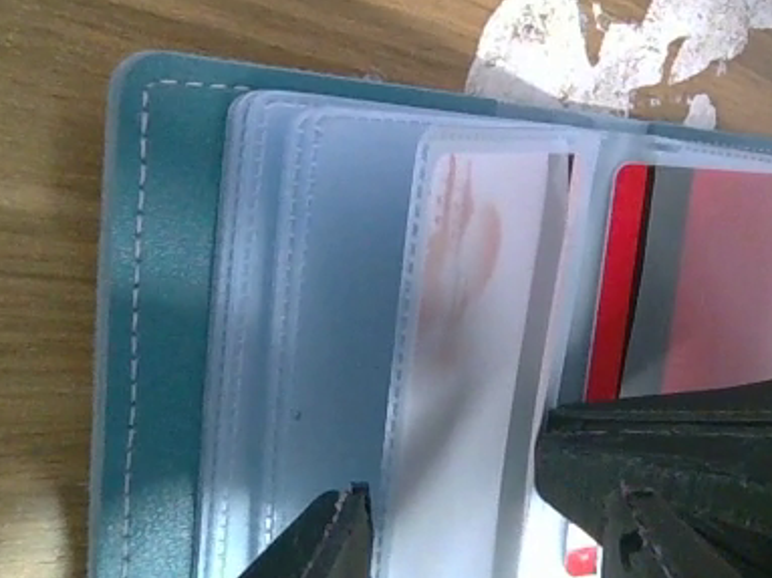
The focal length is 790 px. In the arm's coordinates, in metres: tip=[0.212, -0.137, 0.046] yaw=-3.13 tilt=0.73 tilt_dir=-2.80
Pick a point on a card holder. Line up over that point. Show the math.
Card holder: at (162, 365)
Going straight down, the gripper lands at: (420, 493)
Offset right in the picture ≈ -0.026 m
Offset up in the picture ≈ 0.019 m
Picture right, in the arm's axes = (cos(yaw), sin(yaw)) = (cos(-3.13), sin(-3.13)) = (-1.000, -0.012)
Picture up, in the arm's axes = (-sin(yaw), cos(yaw)) = (0.012, -1.000)
Move = offset right · picture right + offset up · picture up = -0.026 · (-1.000, -0.012) + 0.019 · (0.012, -1.000) = (0.026, -0.019) m
Goal = tip + move = (0.212, -0.137) + (0.026, -0.019) = (0.238, -0.156) m
Length of the move = √(0.026² + (-0.019)²) = 0.032 m
Already lined up (within 0.02 m)? 0.032 ≥ 0.02, so no
